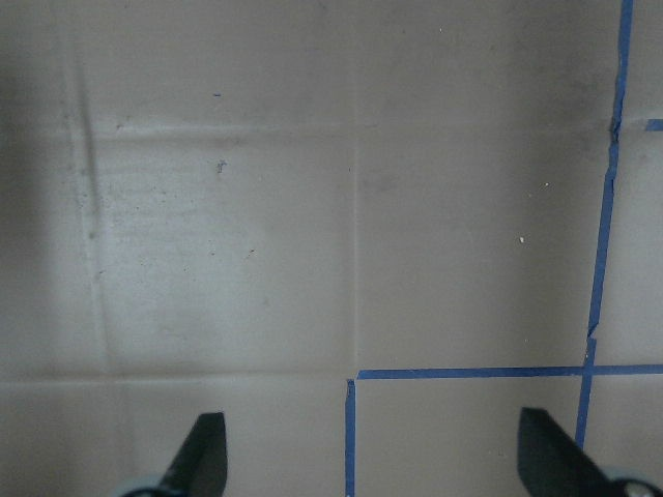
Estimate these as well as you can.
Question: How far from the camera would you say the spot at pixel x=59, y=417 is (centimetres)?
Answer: 49.0

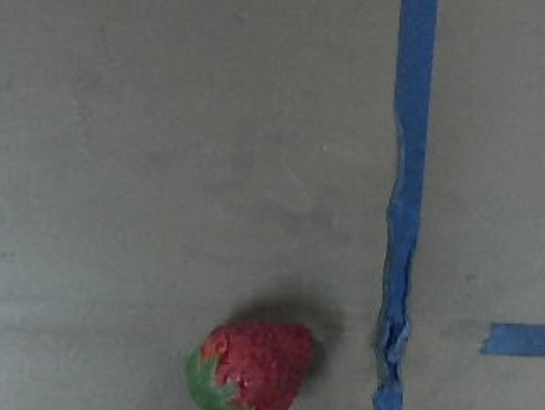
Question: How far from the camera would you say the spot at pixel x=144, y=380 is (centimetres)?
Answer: 23.6

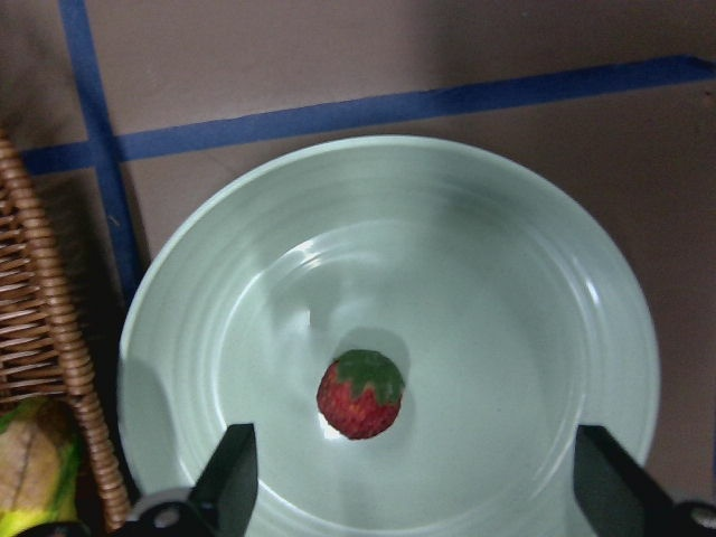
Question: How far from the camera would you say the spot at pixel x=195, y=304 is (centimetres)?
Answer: 20.3

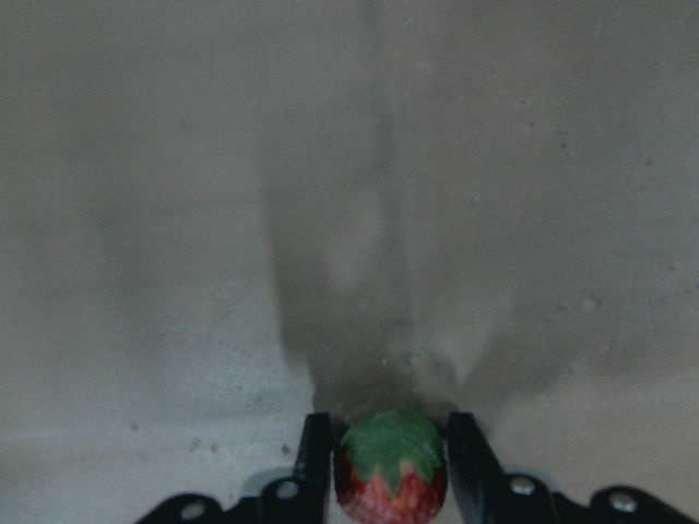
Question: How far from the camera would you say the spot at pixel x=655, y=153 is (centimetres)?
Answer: 12.8

